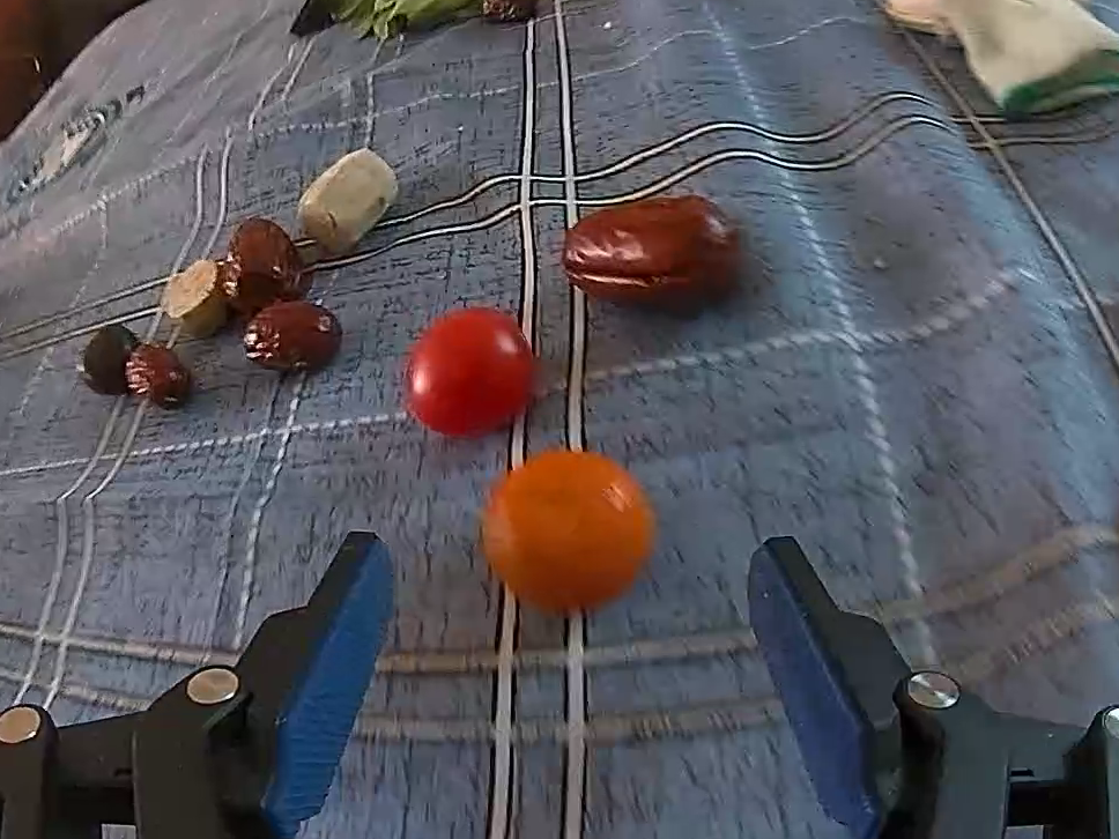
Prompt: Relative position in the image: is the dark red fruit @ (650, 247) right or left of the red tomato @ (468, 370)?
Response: Right

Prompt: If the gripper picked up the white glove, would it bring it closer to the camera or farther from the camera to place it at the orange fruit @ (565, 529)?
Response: Closer

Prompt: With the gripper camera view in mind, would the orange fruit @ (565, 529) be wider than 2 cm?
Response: Yes

